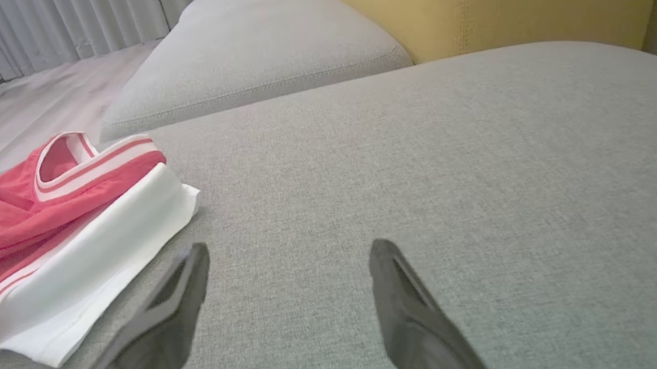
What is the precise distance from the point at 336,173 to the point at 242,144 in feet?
0.339

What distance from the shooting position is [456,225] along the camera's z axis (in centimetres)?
22.5

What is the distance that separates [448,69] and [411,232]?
0.270 metres

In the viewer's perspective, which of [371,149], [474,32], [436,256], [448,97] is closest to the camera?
[436,256]

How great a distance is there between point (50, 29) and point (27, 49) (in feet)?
1.004

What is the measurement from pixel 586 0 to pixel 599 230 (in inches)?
20.65

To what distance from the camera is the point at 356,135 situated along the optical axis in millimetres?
322

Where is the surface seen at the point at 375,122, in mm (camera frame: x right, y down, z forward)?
(37, -50, 339)

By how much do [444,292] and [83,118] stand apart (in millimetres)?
2184

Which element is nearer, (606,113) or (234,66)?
(606,113)

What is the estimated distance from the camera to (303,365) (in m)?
0.169

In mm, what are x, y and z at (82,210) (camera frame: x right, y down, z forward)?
(-158, 16, 241)

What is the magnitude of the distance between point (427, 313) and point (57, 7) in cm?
432.2

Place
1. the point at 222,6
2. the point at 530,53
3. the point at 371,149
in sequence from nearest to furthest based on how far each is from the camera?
the point at 371,149
the point at 530,53
the point at 222,6

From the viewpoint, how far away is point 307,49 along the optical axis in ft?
2.317

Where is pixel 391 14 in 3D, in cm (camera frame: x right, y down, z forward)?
(11.8, -32.5, 81.4)

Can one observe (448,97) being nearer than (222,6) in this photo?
Yes

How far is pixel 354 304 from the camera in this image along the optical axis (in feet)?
0.625

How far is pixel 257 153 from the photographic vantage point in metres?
0.322

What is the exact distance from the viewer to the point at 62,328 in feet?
0.623

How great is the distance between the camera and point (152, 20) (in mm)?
3522

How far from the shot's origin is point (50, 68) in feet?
11.578

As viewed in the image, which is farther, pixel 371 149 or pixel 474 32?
pixel 474 32
